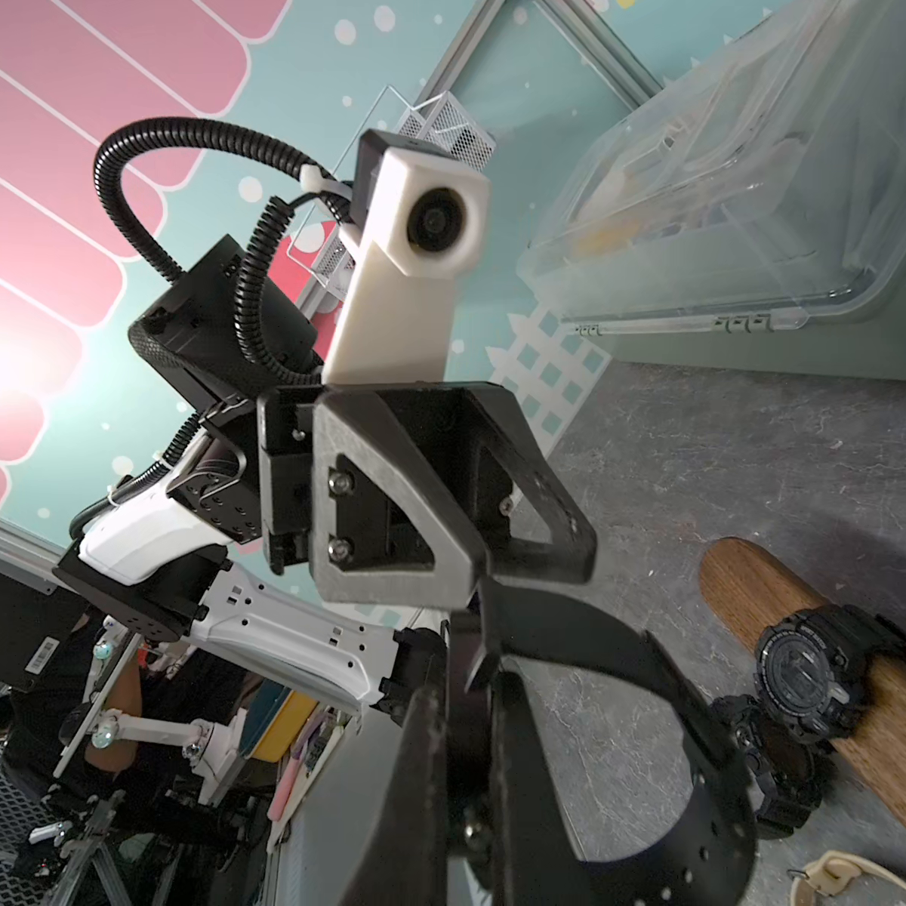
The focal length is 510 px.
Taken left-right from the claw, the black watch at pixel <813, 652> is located 7 inches right.
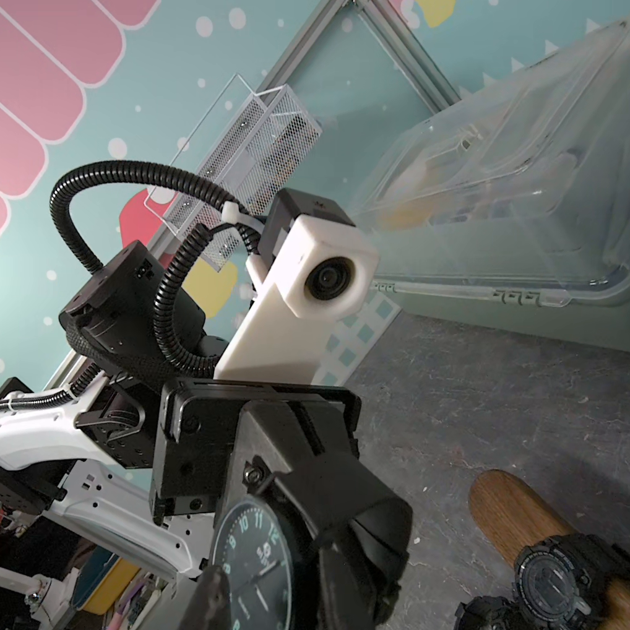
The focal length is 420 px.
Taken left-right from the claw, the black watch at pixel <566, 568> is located 7 inches right.
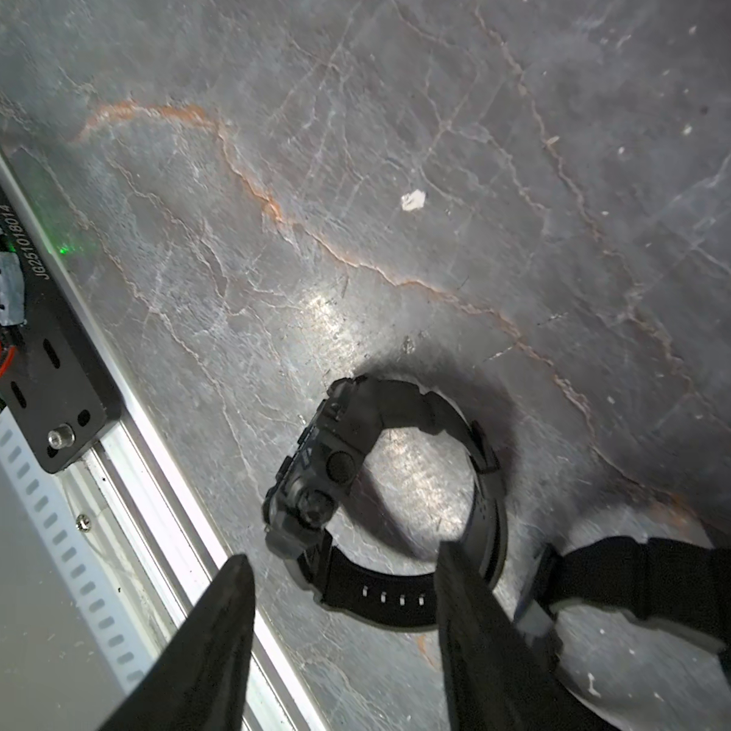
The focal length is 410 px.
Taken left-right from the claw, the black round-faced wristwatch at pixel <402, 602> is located 1 inch right.
